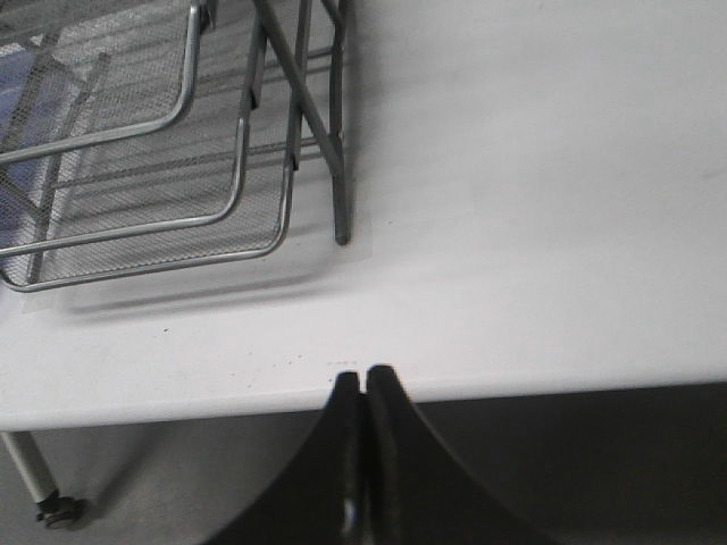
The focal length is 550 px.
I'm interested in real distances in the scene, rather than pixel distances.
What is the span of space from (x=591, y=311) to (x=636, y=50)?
0.211 meters

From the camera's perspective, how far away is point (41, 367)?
0.456 metres

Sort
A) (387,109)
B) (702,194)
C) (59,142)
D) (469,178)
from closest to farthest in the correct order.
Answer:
(59,142) < (702,194) < (469,178) < (387,109)

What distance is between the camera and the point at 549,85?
0.422 metres

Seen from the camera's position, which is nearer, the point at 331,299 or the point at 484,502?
the point at 484,502

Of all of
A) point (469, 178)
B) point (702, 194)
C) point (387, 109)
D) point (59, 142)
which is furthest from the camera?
point (387, 109)

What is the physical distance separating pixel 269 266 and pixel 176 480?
0.882 meters

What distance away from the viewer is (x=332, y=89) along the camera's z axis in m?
0.461

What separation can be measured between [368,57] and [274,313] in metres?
0.252

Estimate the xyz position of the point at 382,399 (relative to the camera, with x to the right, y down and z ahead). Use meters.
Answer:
(0.003, 0.024, 0.097)

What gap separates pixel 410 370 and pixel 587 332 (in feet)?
0.354

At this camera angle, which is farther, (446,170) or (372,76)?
(372,76)

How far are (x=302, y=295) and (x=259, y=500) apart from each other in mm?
334

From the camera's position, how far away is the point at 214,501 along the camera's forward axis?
108.5 cm

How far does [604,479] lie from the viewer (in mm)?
901

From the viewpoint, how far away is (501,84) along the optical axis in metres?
0.437

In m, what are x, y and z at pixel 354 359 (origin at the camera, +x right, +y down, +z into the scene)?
(-0.008, 0.065, 0.367)

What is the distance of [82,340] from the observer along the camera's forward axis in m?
0.455

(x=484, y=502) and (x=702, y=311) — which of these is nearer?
(x=484, y=502)

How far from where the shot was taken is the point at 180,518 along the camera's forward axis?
1.089 m

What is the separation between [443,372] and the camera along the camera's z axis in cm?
34.3

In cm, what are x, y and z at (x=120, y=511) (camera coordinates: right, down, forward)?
(-49.6, 50.5, 112.9)

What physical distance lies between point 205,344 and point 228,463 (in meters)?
0.790
